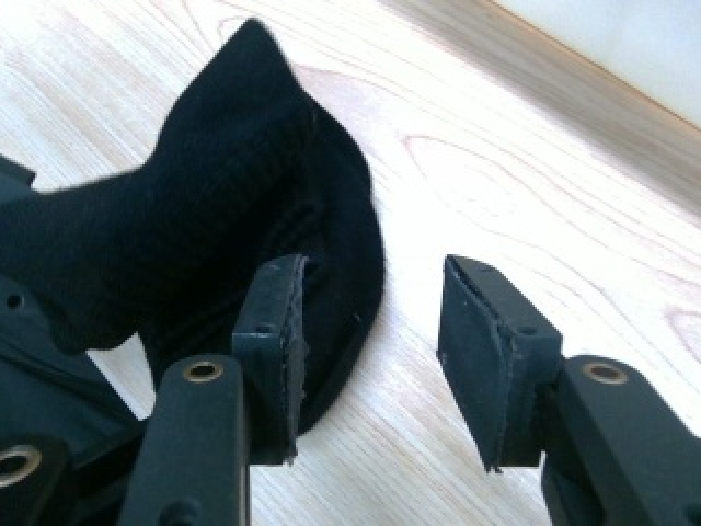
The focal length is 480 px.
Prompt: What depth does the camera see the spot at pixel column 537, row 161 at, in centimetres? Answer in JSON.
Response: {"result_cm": 16.0}

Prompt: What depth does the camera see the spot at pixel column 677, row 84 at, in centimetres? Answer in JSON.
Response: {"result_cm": 14.5}

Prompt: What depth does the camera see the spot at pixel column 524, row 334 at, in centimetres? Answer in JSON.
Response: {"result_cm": 6.8}

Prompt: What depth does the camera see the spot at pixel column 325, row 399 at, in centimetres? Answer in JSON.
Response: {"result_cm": 14.5}

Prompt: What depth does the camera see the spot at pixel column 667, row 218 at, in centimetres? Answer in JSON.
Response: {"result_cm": 14.8}

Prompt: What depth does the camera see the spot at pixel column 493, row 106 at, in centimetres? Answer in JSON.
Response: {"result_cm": 16.8}

